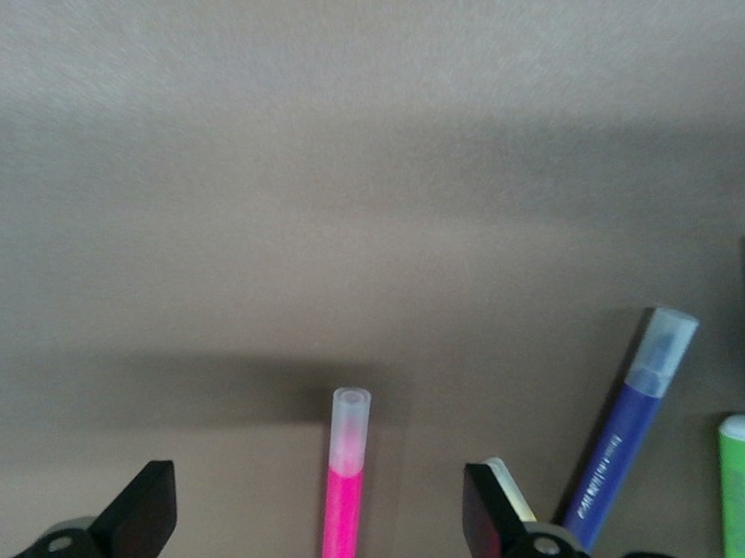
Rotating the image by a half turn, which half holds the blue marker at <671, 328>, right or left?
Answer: left
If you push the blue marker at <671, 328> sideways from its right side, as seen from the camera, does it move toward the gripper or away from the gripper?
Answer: toward the gripper
